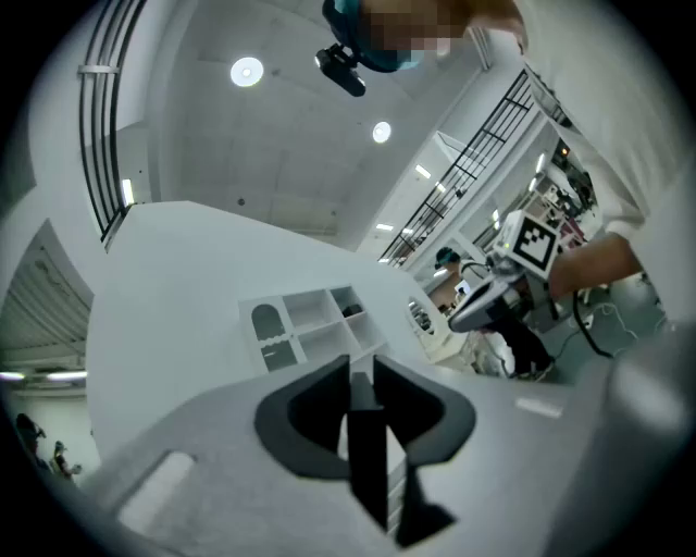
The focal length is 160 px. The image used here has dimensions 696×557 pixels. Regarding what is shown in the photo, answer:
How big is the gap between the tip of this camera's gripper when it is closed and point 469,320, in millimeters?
176

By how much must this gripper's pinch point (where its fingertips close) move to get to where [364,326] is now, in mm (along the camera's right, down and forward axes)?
(110, 412, 1408)

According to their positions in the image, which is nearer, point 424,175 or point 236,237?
point 236,237

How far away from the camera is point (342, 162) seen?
3.629 metres

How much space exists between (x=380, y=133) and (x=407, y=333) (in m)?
4.299

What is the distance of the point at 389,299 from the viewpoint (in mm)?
2228

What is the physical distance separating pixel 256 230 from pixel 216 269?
2.628 feet

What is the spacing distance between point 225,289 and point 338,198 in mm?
4058

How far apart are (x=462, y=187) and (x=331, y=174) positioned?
3369 mm

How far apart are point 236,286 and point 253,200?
300.9 cm

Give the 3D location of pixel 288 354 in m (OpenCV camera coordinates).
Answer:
(-0.398, 0.479, 0.941)

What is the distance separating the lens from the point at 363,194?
424.1cm

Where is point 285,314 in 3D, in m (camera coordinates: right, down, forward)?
(-0.470, 0.262, 1.096)

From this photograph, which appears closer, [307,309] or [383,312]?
[307,309]

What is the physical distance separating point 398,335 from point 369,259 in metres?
1.375

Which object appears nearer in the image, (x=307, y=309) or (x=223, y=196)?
(x=307, y=309)

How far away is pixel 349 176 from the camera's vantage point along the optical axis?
402.4 cm

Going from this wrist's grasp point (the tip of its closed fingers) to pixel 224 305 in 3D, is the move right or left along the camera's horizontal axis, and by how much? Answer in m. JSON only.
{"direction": "left", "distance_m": 1.020}

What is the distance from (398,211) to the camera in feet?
15.140

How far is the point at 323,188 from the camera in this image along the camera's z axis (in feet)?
13.036

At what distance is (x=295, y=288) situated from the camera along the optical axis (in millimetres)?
1567

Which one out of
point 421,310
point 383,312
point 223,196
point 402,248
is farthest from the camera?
point 402,248

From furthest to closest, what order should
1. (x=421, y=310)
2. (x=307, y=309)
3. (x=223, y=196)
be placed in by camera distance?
(x=223, y=196) → (x=421, y=310) → (x=307, y=309)

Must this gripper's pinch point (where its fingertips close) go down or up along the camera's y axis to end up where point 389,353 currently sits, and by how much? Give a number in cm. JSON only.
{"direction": "down", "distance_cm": 60.5}

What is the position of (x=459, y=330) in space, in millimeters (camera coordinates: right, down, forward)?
(156, 76, 210)

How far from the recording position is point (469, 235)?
12.540 feet

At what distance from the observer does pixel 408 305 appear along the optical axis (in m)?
2.293
